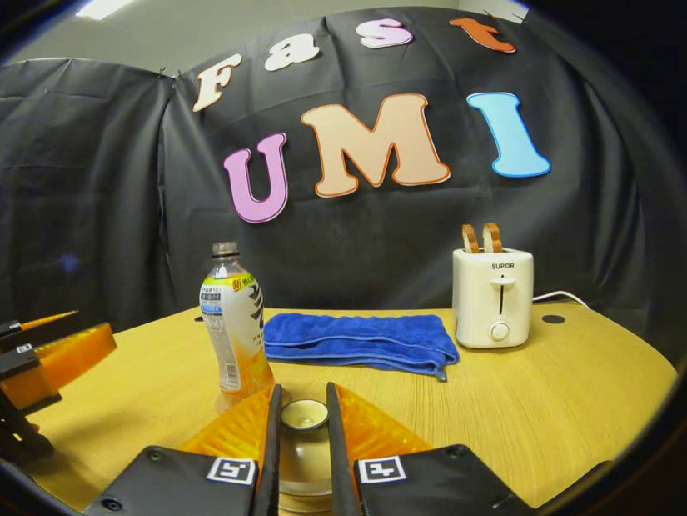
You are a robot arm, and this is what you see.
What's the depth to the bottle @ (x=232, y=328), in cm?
Approximately 22.2 centimetres.
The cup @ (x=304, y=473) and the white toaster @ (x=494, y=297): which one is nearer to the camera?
The closer one is the cup.
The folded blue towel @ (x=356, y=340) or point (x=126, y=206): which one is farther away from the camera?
Point (x=126, y=206), it's more distant.
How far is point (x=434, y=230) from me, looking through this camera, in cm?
Roughly 68.0 centimetres.
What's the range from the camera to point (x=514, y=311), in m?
0.339 metres or so.
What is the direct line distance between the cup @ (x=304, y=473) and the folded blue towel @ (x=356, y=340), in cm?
About 31.6 centimetres apart.
